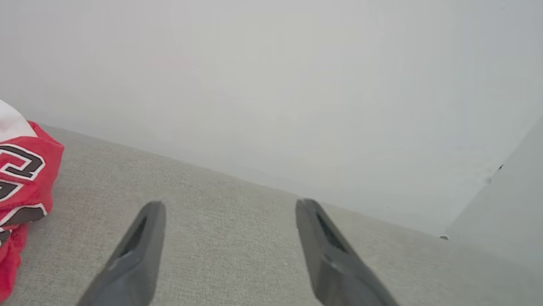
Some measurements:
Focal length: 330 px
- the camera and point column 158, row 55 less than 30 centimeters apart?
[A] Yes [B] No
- [B] No
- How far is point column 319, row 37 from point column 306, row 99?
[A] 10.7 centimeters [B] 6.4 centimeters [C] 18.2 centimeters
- [A] 10.7 centimeters
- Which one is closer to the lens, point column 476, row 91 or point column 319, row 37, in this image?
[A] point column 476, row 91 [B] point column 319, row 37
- [B] point column 319, row 37
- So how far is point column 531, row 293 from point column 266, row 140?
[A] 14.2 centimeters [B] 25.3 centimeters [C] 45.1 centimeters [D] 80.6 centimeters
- [C] 45.1 centimeters
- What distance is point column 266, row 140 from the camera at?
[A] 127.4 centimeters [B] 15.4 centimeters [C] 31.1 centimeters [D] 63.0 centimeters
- [D] 63.0 centimeters
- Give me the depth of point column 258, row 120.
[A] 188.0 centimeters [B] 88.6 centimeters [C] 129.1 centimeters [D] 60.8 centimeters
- [D] 60.8 centimeters
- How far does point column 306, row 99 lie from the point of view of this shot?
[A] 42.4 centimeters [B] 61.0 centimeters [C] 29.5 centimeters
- [B] 61.0 centimeters
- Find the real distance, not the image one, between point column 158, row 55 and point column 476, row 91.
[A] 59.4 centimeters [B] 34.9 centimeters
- [A] 59.4 centimeters
